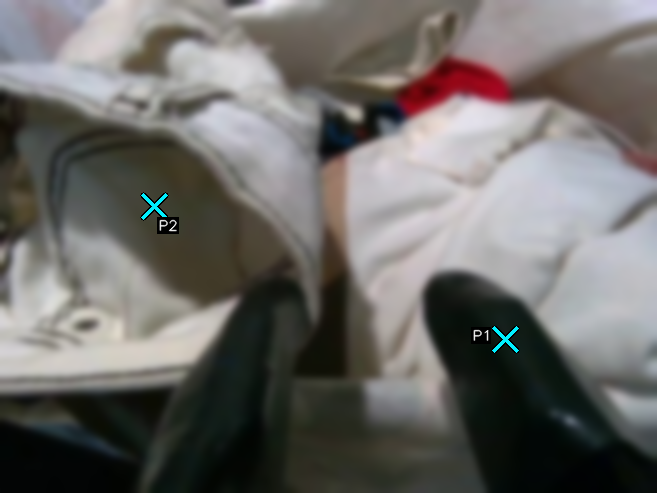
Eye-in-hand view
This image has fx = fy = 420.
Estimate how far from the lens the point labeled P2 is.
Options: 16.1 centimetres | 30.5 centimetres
16.1 centimetres

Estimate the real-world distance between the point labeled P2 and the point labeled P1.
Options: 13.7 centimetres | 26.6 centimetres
13.7 centimetres

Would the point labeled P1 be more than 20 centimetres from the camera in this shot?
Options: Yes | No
No

